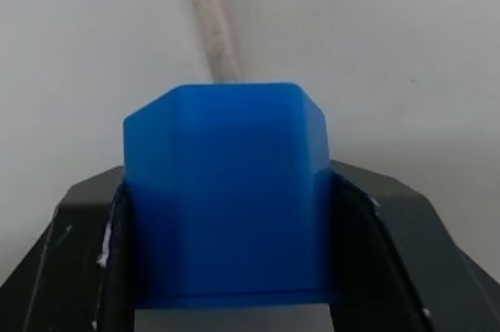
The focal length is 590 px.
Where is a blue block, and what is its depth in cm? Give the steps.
Position in the image: (224, 189)
Opposite edges: (224, 85), (232, 307)
Apparent span = √((232 - 224)² + (307 - 85)²) = 222 px
Physical span ≈ 2.9 cm
Depth = focal length · physical span / apparent span = 590 · 2.9 / 222 = 7.7 cm
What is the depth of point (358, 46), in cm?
11.0
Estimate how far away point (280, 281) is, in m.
0.08
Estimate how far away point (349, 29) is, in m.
0.11
